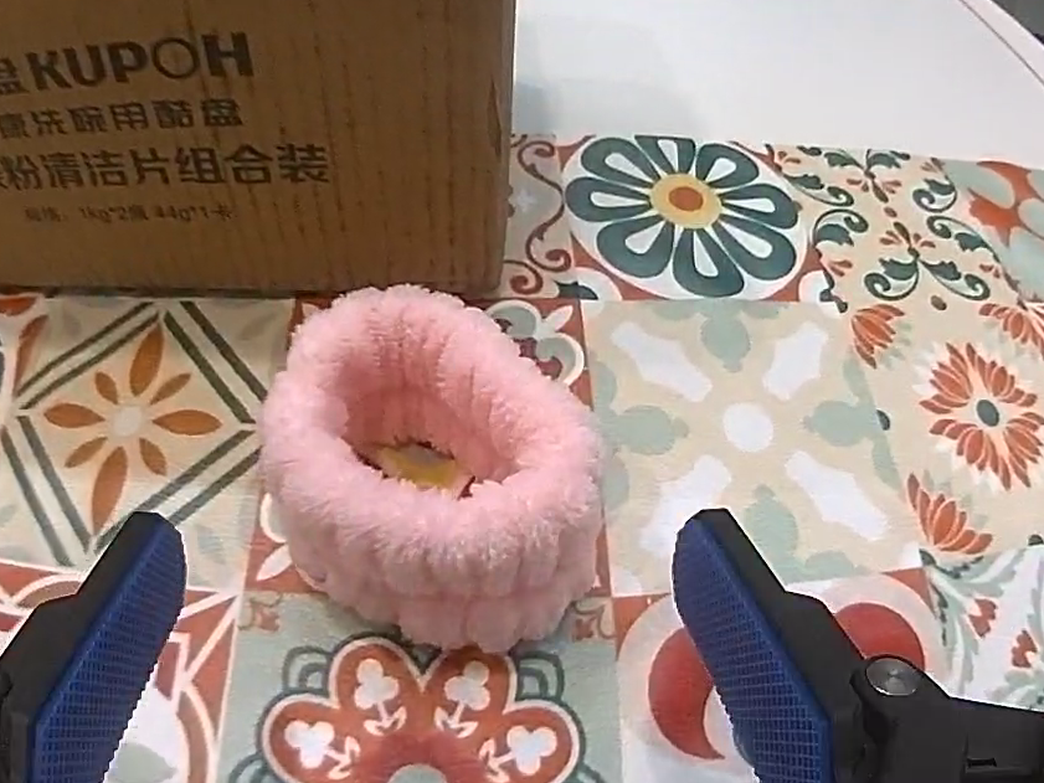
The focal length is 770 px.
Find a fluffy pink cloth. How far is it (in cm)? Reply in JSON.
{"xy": [488, 570], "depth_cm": 13.8}
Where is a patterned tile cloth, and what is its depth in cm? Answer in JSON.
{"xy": [971, 401], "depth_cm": 20.3}
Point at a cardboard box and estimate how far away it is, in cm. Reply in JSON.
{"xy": [191, 31], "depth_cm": 17.0}
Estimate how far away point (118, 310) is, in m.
0.244
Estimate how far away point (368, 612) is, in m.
0.160
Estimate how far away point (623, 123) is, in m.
0.305
